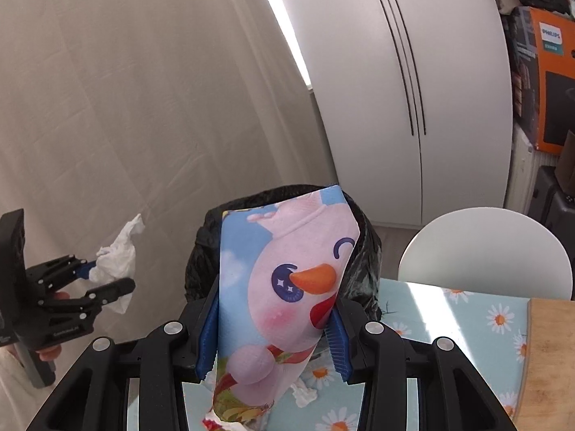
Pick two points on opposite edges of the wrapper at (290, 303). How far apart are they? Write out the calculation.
Physical span ~ 4.5 cm
Endpoints: (218, 300), (333, 305)
Span in pixels = sqrt((333 - 218)**2 + (305 - 300)**2) = 115 px
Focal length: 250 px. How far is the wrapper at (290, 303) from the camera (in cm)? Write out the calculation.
Distance = focal length * physical span / span in pixels = 250 * 4.5 / 115 = 9.8 cm
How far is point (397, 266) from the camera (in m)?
1.223
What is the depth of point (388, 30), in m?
0.737
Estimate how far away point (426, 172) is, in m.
1.080
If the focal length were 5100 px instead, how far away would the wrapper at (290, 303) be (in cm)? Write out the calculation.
Distance = focal length * physical span / span in pixels = 5100 * 4.5 / 115 = 199.6 cm
